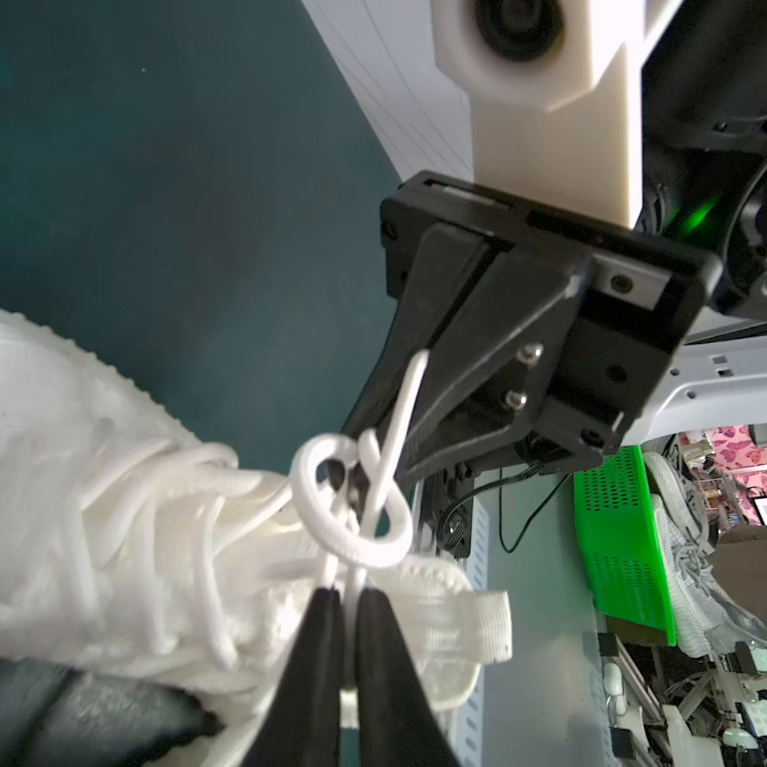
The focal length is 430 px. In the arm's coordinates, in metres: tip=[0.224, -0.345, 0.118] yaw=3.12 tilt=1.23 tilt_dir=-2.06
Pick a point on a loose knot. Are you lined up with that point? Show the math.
Loose knot: pixel (341, 531)
Going straight down, the gripper lands at: (231, 620)
Error right in the image ≈ -0.012 m (as if seen from straight overhead; perspective puts the point's pixel right of the landing spot)
Error up in the image ≈ 0.014 m
Image right, in the arm's axes = (cos(yaw), sin(yaw)) = (cos(3.12), sin(3.12)) = (-1.000, 0.022)
Image up, in the arm's axes = (-sin(yaw), cos(yaw)) = (-0.022, -1.000)
Move = error right × image right + error up × image up = -0.012 × (-1.000, 0.022) + 0.014 × (-0.022, -1.000) = (0.012, -0.014) m
New position = tip + move = (0.224, -0.345) + (0.012, -0.014) = (0.236, -0.359) m
Length of the move = √(0.012² + (-0.014)²) = 0.018 m
Lined up (within 0.02 m)? 0.018 < 0.02, so yes
